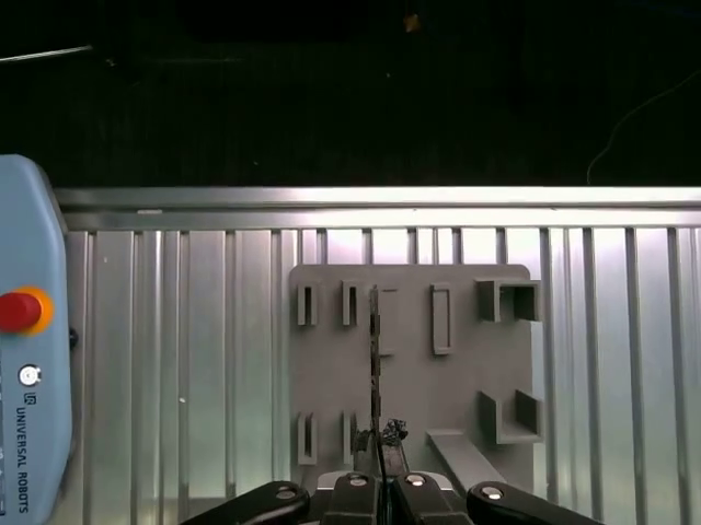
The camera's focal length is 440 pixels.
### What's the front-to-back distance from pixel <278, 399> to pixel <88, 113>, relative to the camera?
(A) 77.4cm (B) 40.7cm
A

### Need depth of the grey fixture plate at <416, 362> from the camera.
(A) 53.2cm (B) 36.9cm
B

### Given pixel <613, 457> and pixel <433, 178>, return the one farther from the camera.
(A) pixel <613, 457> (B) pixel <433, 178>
B

